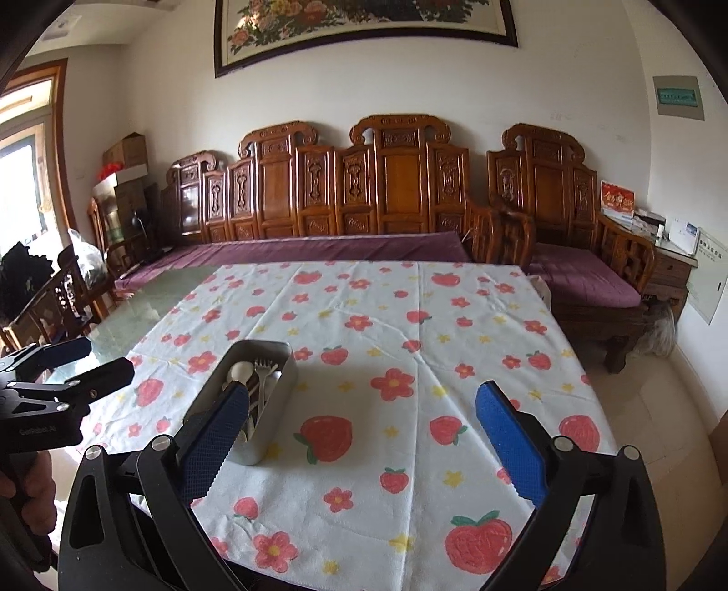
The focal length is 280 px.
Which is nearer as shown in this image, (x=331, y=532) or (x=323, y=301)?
(x=331, y=532)

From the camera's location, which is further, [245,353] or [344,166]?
[344,166]

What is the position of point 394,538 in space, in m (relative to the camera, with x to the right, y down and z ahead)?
(0.035, 0.255, 0.228)

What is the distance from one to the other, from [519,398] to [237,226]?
1690 millimetres

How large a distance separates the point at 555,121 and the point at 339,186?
130.1 centimetres

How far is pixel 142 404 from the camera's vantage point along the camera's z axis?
391 millimetres

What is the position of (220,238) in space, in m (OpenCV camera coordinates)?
(-0.913, -0.441, 1.609)

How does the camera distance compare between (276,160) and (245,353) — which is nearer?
(245,353)

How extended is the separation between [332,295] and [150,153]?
213.8cm

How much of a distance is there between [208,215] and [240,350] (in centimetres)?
152.9

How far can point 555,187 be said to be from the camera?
1.13 m

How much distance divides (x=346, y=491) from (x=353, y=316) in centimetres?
37.6

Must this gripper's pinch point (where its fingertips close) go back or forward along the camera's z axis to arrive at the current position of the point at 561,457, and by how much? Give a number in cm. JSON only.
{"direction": "back", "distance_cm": 7.1}

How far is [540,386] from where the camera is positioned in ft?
1.27

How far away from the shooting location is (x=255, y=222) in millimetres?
1535

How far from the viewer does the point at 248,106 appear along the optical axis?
1.28 m

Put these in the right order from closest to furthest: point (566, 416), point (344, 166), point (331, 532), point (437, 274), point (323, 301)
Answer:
point (331, 532)
point (566, 416)
point (323, 301)
point (437, 274)
point (344, 166)

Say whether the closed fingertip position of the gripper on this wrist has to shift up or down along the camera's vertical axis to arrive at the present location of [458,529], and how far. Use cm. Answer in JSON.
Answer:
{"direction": "down", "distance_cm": 21.4}

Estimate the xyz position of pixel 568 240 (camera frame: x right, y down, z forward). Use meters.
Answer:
(1.121, -0.363, 1.196)

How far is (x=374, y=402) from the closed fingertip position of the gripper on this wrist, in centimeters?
29.8

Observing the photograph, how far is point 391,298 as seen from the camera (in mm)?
654

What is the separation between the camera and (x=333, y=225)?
57.46 inches

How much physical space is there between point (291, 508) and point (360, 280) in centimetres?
57.4

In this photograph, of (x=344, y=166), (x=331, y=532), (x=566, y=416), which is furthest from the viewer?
(x=344, y=166)

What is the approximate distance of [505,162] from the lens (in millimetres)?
1173

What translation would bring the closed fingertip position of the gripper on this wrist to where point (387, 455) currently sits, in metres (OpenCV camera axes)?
(0.031, 0.156, 0.197)

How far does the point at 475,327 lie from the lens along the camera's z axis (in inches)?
21.22
